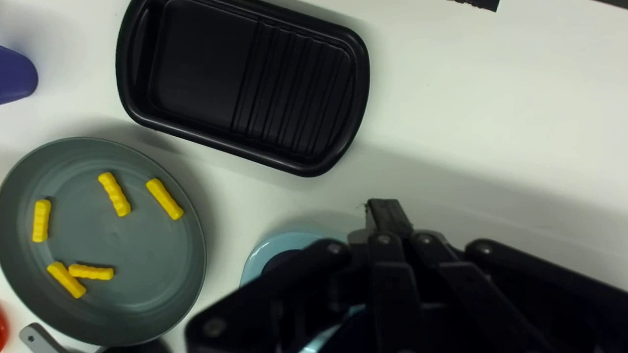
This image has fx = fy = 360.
* **lens-to-point at [389, 189] distance:** 0.40 meters
* **depth to the plate at [122, 239]:** 0.44 meters
* **the point at [233, 267] range from camera:** 0.44 meters
